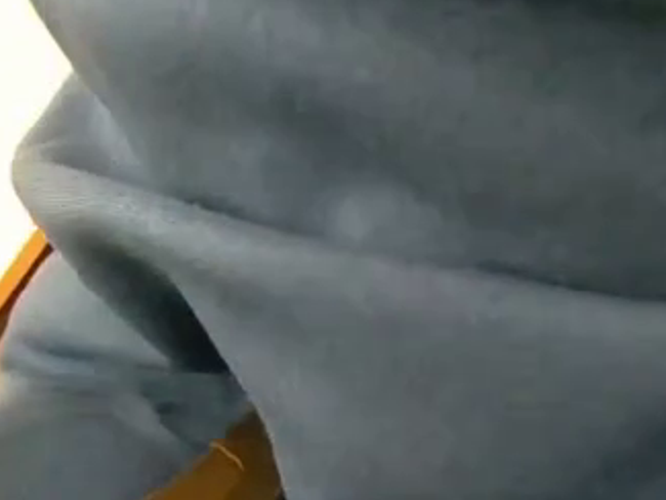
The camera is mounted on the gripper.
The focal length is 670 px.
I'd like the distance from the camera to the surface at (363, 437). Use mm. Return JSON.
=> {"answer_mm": 71}
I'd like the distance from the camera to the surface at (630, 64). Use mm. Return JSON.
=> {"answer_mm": 66}
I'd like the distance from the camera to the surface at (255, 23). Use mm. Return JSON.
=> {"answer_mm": 74}
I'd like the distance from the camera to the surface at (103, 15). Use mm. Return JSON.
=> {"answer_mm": 81}
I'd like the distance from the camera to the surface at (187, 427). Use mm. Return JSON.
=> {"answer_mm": 100}
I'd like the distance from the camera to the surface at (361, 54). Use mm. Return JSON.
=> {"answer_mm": 71}
